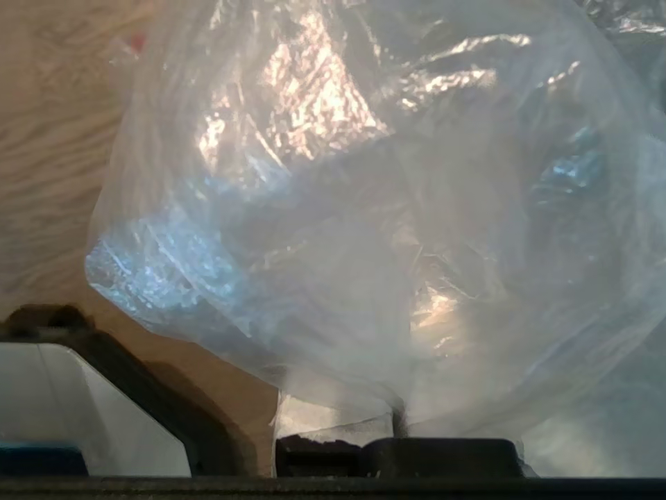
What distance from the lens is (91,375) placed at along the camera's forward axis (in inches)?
16.70

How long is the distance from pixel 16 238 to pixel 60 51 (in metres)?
0.28

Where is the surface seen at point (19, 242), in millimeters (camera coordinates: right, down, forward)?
(-461, -11, 651)

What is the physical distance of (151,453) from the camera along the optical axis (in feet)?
1.44

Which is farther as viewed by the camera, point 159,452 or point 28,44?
point 28,44

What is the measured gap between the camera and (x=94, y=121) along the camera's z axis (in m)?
0.66

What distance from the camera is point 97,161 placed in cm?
65.1

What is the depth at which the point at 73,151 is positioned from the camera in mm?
657

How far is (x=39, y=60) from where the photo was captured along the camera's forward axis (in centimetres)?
65.3

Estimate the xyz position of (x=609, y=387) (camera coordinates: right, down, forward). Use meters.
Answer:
(0.453, 0.225, 0.724)

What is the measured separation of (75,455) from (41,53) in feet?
1.86

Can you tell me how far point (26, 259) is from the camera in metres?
0.65

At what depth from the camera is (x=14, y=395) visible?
414 mm

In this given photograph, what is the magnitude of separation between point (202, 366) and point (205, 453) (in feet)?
0.72

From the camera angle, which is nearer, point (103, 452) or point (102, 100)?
point (103, 452)

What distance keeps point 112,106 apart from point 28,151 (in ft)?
0.46
